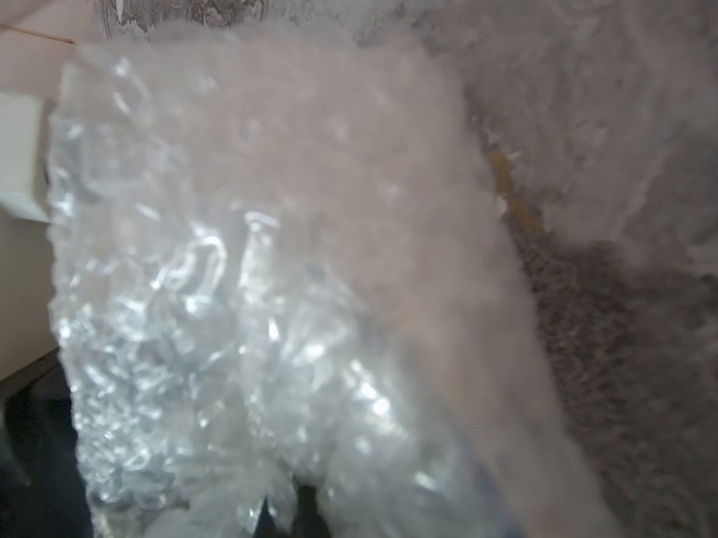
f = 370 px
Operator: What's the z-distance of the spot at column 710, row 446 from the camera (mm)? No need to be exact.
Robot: 72 mm.
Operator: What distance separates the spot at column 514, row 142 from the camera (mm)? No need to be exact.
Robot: 88 mm.
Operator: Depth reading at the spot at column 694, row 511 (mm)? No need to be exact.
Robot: 74 mm.
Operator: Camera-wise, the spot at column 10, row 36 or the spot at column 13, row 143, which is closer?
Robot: The spot at column 13, row 143.
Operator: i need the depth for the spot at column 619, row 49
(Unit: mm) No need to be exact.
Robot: 76 mm.
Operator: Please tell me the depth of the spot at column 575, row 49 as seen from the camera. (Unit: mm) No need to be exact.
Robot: 80 mm.
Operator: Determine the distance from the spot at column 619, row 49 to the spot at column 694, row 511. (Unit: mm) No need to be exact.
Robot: 78 mm.
